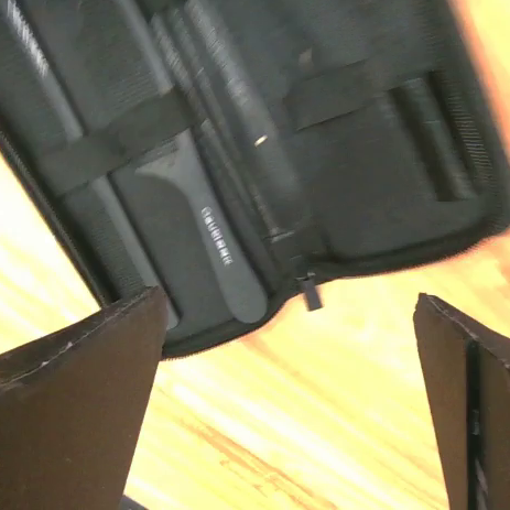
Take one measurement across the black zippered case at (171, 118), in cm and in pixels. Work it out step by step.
True size ≈ 22.0 cm
Endpoints: (18, 176), (453, 12)
Size in pixels = √((453 - 18)² + (176 - 12)²) = 465 px
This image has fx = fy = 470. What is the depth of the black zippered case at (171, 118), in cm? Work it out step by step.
Depth = focal length · true size / size in pixels = 470 · 22.0 / 465 = 22.2 cm
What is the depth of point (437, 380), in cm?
12.1
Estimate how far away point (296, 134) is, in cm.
22.4
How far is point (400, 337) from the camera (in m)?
0.271
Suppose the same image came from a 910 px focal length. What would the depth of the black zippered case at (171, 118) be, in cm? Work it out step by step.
Depth = focal length · true size / size in pixels = 910 · 22.0 / 465 = 43.1 cm
